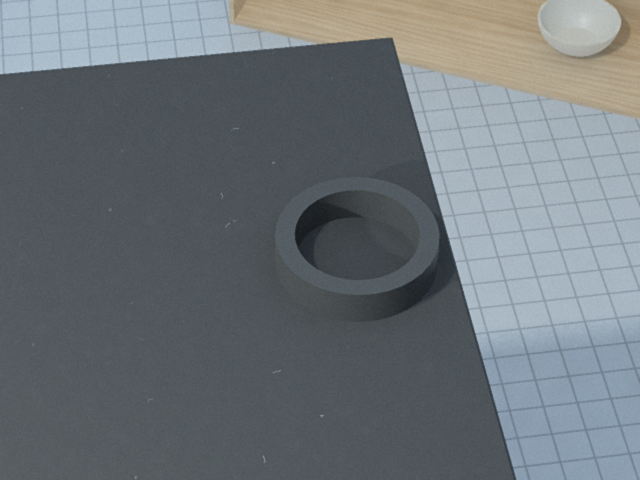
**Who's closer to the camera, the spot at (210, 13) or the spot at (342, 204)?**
the spot at (342, 204)

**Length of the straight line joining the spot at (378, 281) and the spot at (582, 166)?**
1.15 metres

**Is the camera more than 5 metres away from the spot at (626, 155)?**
nope

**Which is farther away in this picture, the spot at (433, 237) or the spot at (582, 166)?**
the spot at (582, 166)

